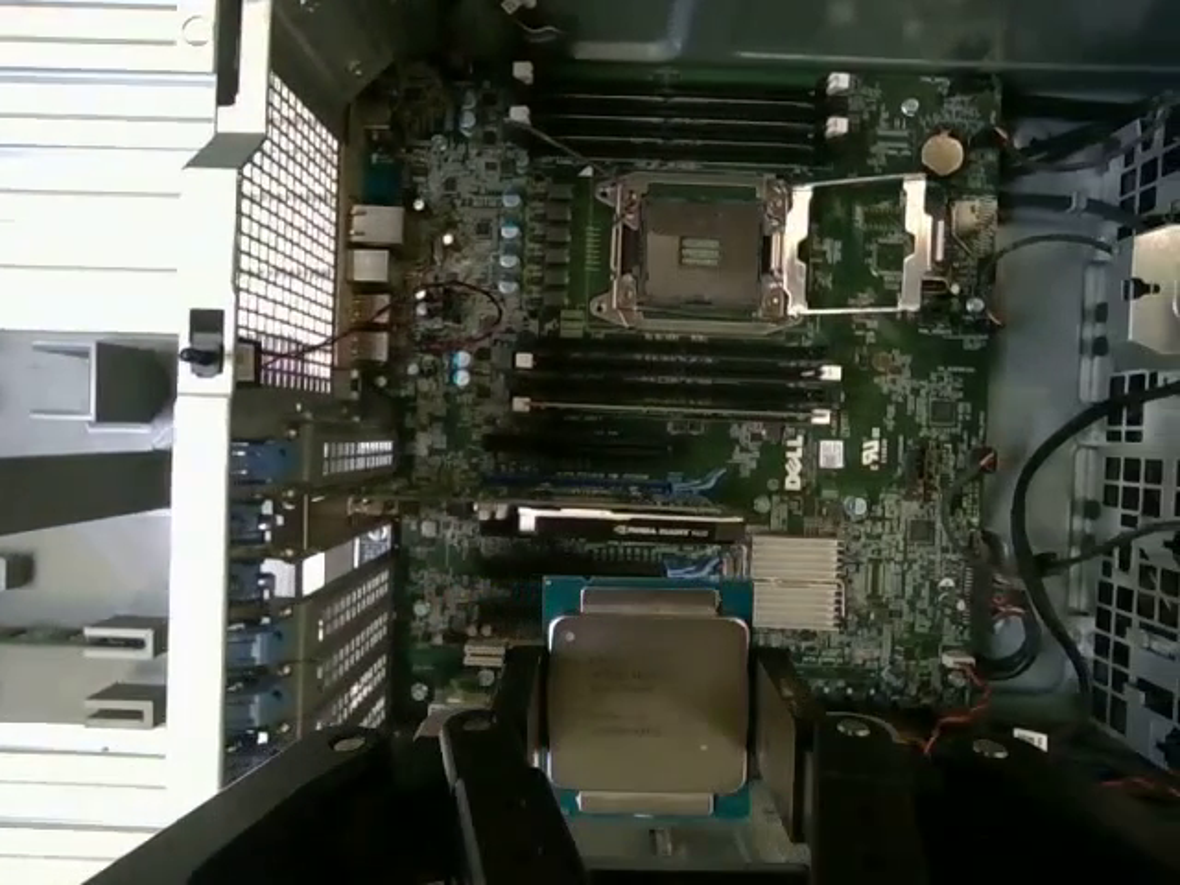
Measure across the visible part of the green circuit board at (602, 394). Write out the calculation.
Real size ~ 28.9 cm
Edges: (395, 399), (985, 387)
Size in the image = sqrt((985 - 395)**2 + (399 - 387)**2) = 590 px
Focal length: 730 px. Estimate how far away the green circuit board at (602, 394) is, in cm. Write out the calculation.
Distance from the camera = focal length * real size / size in the image = 730 * 28.9 / 590 = 35.8 cm
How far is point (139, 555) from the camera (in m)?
0.380
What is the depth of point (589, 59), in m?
0.351
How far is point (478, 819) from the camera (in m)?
0.086
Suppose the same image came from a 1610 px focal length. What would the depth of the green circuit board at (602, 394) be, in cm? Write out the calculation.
Distance from the camera = focal length * real size / size in the image = 1610 * 28.9 / 590 = 78.9 cm
